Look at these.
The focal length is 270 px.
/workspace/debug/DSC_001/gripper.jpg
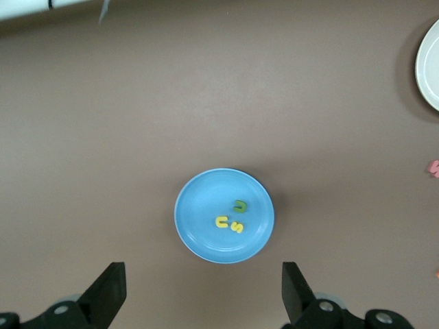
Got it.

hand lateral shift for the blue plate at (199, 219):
1.4 in left
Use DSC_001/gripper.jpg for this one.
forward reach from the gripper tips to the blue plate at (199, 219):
15.0 in
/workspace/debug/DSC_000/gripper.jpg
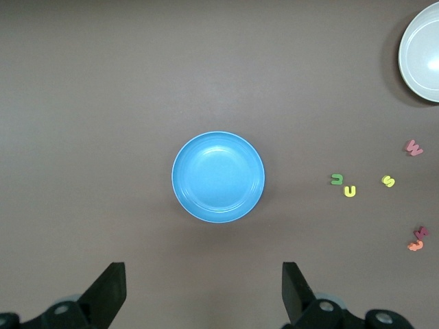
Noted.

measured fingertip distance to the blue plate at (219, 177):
16.6 in
